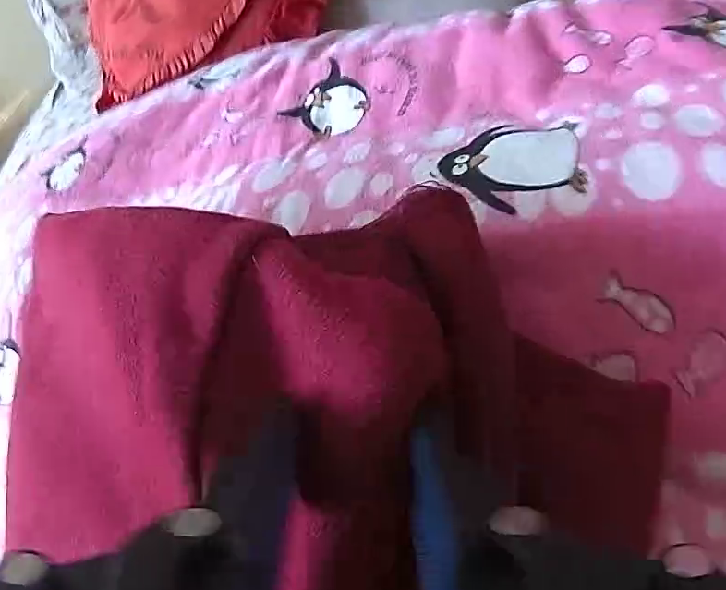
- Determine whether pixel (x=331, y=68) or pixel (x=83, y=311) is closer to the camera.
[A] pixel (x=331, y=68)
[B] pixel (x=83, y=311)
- B
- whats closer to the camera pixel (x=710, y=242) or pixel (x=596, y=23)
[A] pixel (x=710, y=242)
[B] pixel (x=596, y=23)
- A
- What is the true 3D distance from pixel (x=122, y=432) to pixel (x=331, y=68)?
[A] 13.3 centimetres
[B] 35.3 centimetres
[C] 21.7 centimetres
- C
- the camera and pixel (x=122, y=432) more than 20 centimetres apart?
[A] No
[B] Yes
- A
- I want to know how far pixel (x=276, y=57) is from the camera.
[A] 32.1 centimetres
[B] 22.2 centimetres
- A
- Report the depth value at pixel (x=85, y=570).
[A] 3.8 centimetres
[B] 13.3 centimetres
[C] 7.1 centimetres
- C
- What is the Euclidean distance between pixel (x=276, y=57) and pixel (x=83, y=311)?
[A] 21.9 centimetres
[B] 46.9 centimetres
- A
